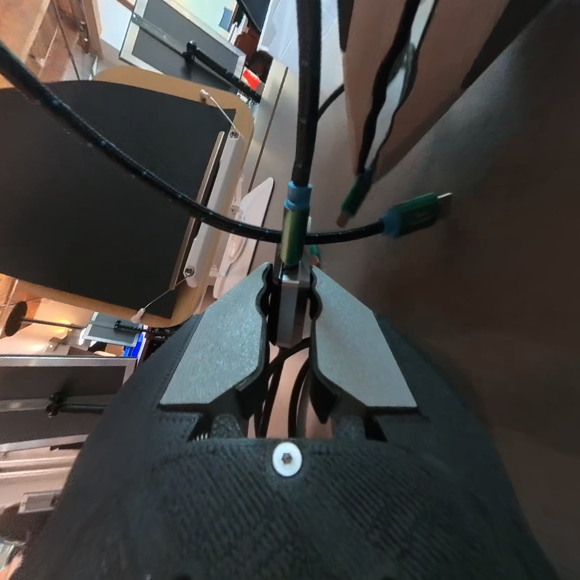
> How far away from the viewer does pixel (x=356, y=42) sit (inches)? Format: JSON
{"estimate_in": 4.7}
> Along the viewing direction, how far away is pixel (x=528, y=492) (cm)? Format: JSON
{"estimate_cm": 9.1}
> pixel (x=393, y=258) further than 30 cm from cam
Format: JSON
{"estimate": false}
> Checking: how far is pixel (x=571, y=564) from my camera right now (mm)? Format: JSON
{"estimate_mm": 79}
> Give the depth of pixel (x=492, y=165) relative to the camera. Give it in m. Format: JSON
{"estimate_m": 0.133}
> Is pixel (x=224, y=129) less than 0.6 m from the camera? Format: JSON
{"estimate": true}
